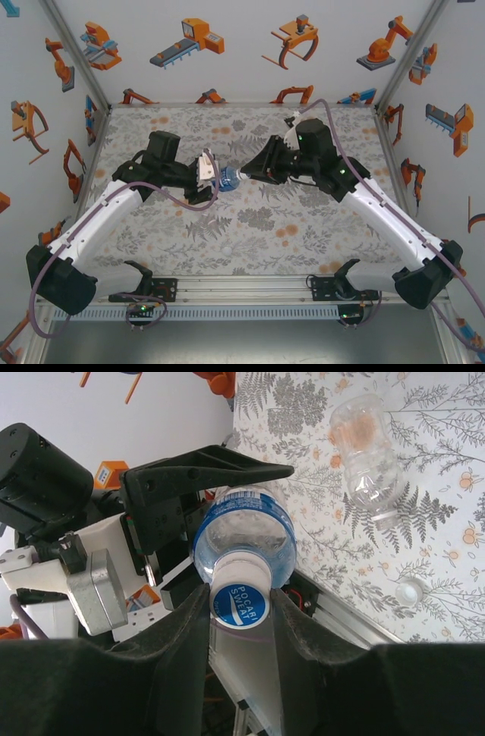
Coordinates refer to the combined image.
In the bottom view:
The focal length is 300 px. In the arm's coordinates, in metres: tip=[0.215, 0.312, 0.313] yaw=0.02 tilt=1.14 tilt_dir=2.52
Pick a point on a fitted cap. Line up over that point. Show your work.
Fitted cap: at (239, 601)
Going straight down, the gripper lands at: (240, 591)
Gap right in the picture ~ 0.009 m
Gap up in the picture ~ 0.000 m
Picture right, in the arm's axes = (cos(yaw), sin(yaw)) = (cos(0.02), sin(0.02)) = (1.000, 0.020)
Picture up, in the arm's axes = (-sin(yaw), cos(yaw)) = (-0.020, 1.000)
Move = gap right * picture right + gap up * picture up = 0.009 * (1.000, 0.020) + 0.000 * (-0.020, 1.000) = (0.009, 0.000) m
Goal = tip + move = (0.215, 0.312) + (0.009, 0.000) = (0.224, 0.312) m
Length of the move = sqrt(0.009**2 + 0.000**2) = 0.009 m
Already lined up (within 0.02 m)? 0.009 < 0.02, so yes
